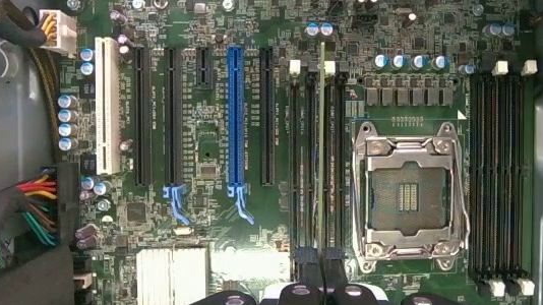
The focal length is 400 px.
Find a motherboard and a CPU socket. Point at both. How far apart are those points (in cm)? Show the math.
Motherboard: at (252, 127), depth ≈ 27.0 cm
CPU socket: at (408, 203), depth ≈ 27.4 cm
Gap across the image ≈ 11.8 cm
Depth gap = 27.4 - 27.0 = 0.4 cm
Total distance = sqrt(gap across the image^2 + depth gap^2) = sqrt(11.8^2 + 0.4^2) = 11.8 cm
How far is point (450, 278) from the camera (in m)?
0.280
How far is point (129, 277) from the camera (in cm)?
26.7
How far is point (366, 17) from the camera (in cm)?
26.3
